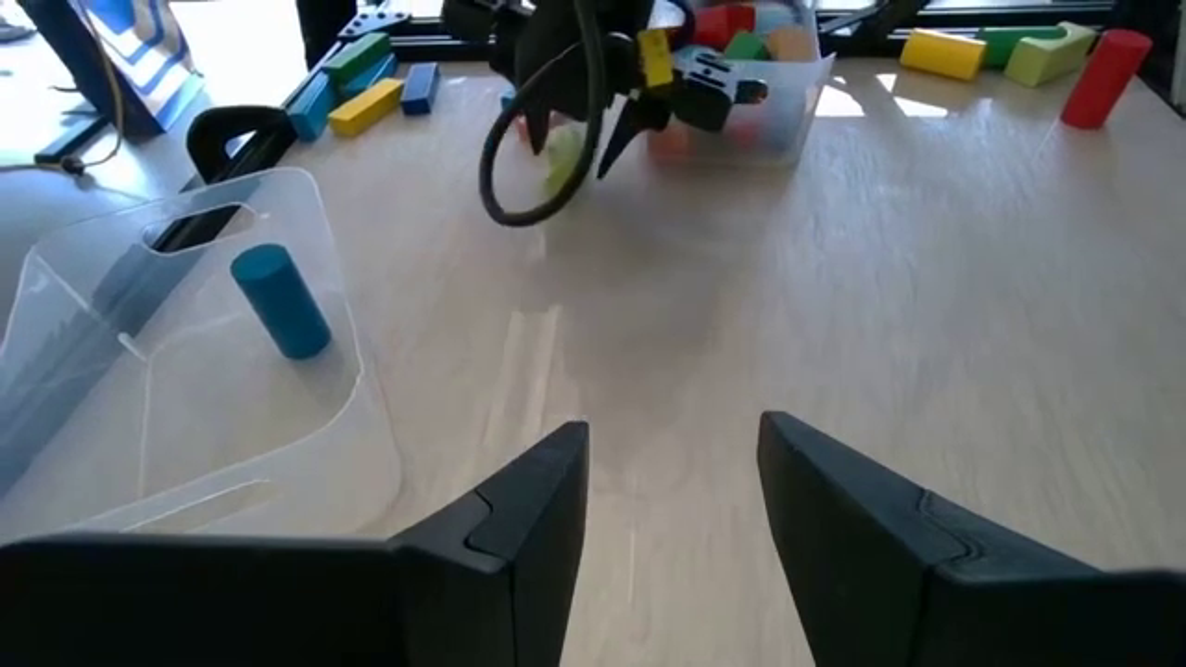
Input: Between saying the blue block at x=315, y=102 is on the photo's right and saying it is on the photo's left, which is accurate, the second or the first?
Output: the second
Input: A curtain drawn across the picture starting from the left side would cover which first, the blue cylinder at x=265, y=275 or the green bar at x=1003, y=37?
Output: the blue cylinder
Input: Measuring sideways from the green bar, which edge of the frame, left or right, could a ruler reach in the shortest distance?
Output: right
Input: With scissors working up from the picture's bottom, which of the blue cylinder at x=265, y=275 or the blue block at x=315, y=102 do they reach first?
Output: the blue cylinder
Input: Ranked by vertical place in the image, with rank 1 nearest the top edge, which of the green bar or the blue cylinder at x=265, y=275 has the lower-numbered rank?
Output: the green bar
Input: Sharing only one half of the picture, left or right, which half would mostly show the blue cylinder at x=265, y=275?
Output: left
